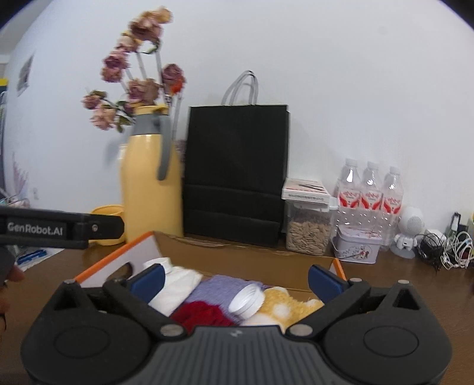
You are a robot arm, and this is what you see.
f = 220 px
Moving the purple cloth seen at <222, 289> over to the small tin seen at <355, 247> requires a horizontal shift in the frame to the right.
If the loose white cap seen at <247, 301> were picked up and set down at the small tin seen at <355, 247>, it would have traveled across the image to the right.
In this photo, the way the small tin seen at <355, 247> must go, left or right, to reach the red cloth seen at <204, 315> is left.
toward the purple cloth seen at <222, 289>, the camera-relative depth direction for the small tin seen at <355, 247>: closer
the on-screen vertical direction for getting the red cloth seen at <204, 315> to the small tin seen at <355, 247> is up
